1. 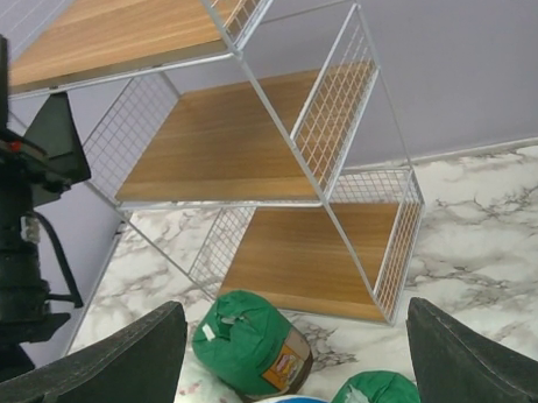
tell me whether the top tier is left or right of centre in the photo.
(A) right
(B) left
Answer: B
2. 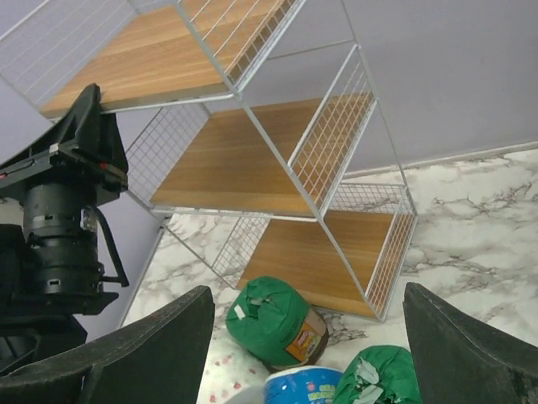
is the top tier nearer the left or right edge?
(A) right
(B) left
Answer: B
